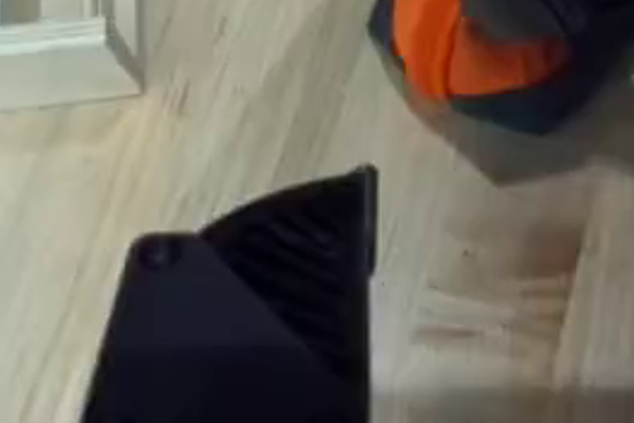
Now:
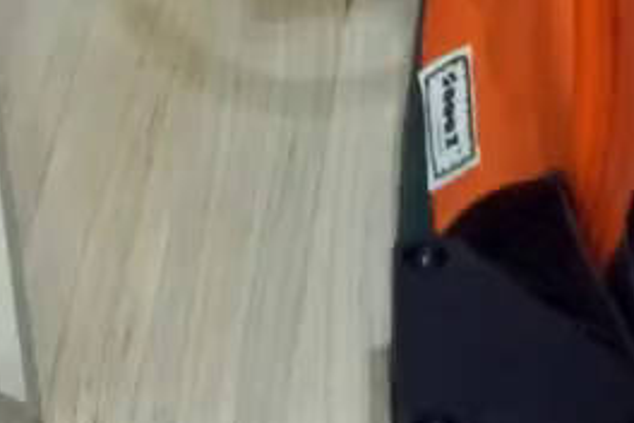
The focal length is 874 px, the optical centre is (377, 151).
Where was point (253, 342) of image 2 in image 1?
[323, 48]
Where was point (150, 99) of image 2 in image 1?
out of view
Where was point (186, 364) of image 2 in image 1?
[266, 56]
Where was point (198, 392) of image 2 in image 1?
[272, 79]
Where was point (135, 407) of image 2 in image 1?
[221, 81]
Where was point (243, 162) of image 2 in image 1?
out of view
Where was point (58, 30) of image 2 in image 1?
out of view
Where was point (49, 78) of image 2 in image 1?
out of view
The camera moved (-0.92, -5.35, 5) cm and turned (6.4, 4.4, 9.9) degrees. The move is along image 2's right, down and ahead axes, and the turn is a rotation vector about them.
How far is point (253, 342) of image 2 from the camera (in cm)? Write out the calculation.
Match in image 1: (323, 48)
Lens distortion: small
With the camera's turn undone = (323, 48) rotated by (-6.4, -4.4, -9.9) degrees = (247, 162)
Disparity in y = 162 − 342 = -180 px
Pixels from centre = 162 − 151 = 11 px
Depth = (focal length × move down − pixels from centre × move ahead) / disparity = (874 × (-5.35) − 11 × 5) / (-180) = (-4675.9 − 55) / (-180) = -4730.9 / (-180) = 26.3 cm
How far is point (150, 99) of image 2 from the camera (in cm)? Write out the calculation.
Match in image 1: out of view, so can't triangulate
Depth by eye ≈ 30.1 cm
